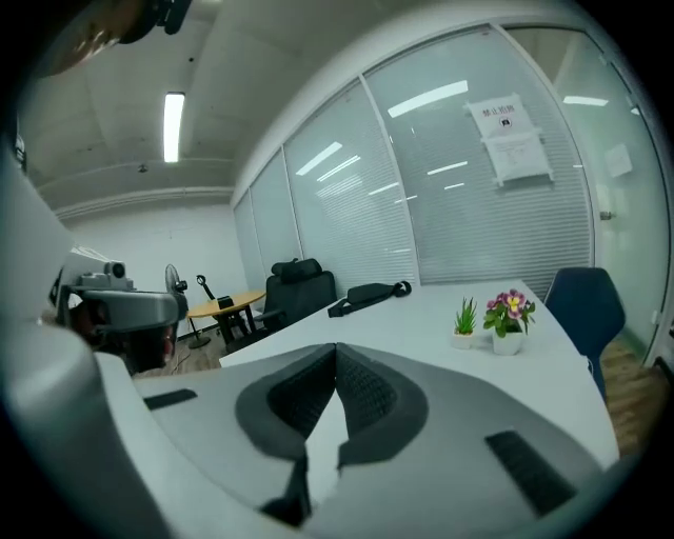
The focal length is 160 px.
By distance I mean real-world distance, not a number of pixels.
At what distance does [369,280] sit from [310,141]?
1357 millimetres

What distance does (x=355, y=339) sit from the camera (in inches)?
20.36

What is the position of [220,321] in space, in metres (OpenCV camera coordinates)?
(-1.327, 0.624, 1.533)

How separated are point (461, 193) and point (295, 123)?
1.65 m

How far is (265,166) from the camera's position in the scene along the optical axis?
180.1cm

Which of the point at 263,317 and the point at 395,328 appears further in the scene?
the point at 263,317

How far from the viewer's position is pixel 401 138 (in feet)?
2.53

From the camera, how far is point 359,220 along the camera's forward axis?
3.609 ft

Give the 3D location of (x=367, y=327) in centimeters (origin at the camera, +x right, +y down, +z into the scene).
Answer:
(11.7, 23.2, 57.8)

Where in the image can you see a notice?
[504, 133]

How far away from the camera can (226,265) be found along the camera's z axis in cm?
292.2

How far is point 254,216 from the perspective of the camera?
225.9cm

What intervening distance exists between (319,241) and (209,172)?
3.30m

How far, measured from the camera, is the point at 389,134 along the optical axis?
2.653ft

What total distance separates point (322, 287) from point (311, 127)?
4.862 feet

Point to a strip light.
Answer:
(173, 126)

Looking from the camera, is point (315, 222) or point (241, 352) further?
point (315, 222)

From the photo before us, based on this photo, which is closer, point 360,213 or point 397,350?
point 397,350

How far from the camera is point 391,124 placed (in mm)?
779
